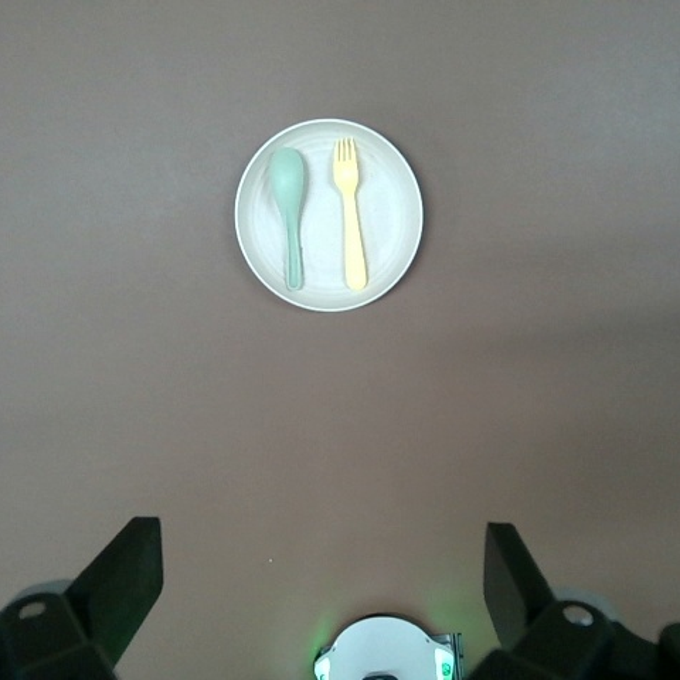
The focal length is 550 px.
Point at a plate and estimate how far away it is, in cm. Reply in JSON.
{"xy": [390, 206], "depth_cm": 59.5}
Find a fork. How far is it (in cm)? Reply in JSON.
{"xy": [346, 176], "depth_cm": 58.0}
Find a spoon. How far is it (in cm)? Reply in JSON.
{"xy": [286, 163], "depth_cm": 57.2}
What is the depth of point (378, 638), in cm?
70.7
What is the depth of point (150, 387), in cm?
65.5
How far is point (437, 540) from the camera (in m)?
0.696
